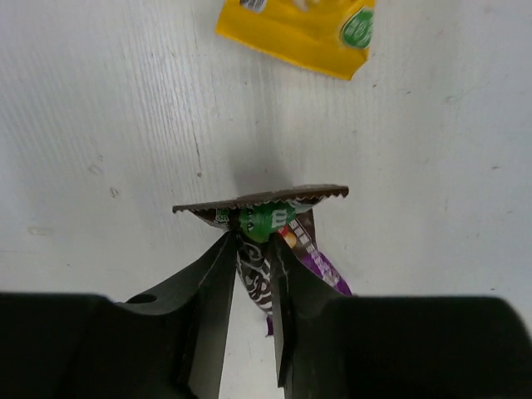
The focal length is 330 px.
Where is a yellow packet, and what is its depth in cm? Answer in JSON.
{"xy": [318, 35], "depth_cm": 12.8}
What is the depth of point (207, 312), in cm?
9.7
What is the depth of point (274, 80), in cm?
15.4
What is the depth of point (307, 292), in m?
0.081
